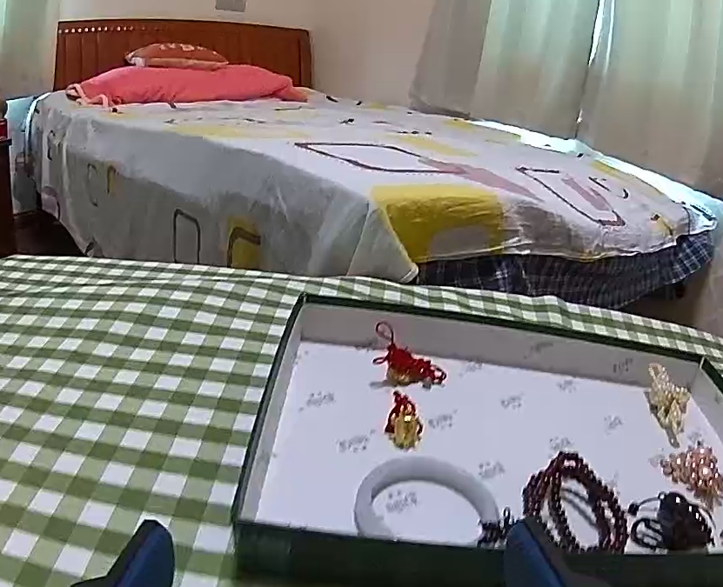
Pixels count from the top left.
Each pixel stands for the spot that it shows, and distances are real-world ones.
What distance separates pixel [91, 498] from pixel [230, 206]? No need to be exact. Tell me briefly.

Estimated: 58 cm.

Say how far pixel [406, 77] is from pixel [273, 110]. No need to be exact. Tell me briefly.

Estimated: 97 cm.

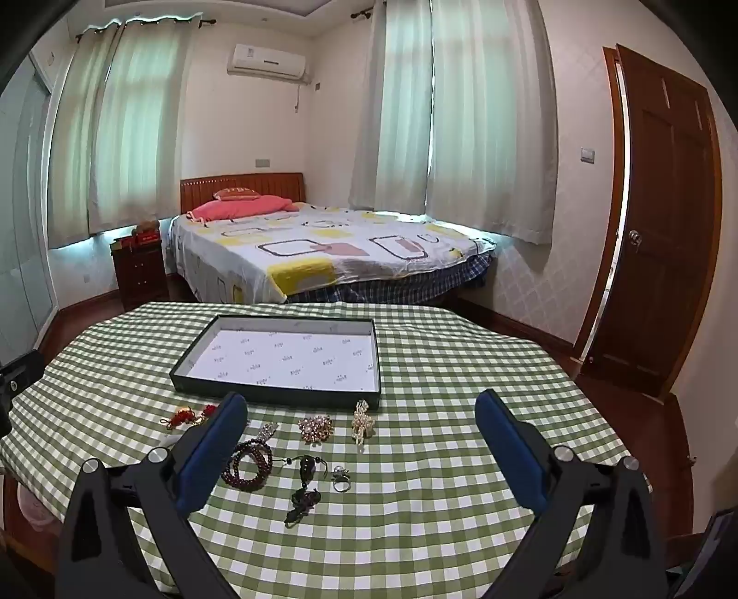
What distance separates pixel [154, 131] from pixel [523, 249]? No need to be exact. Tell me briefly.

Estimated: 308 cm.

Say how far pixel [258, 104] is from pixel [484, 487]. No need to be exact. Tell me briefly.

Estimated: 334 cm.

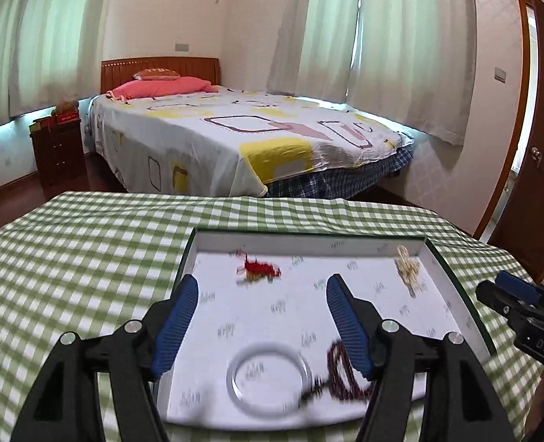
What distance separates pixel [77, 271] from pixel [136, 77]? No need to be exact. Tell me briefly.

Estimated: 220 cm.

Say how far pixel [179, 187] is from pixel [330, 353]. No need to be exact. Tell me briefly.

Estimated: 58 cm.

